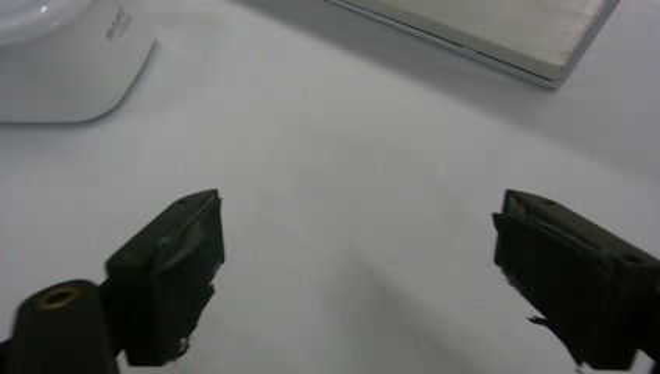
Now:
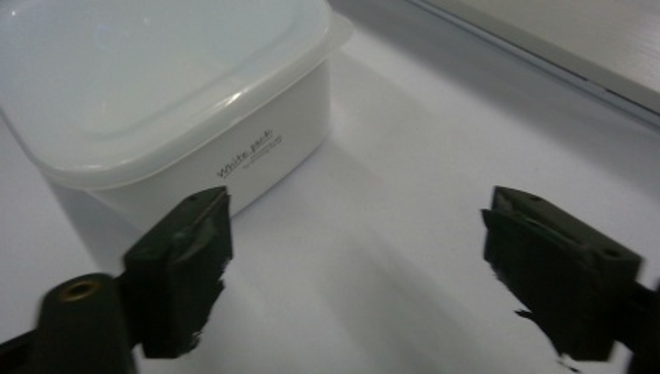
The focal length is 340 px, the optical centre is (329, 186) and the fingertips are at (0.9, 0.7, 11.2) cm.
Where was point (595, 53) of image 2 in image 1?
[465, 25]
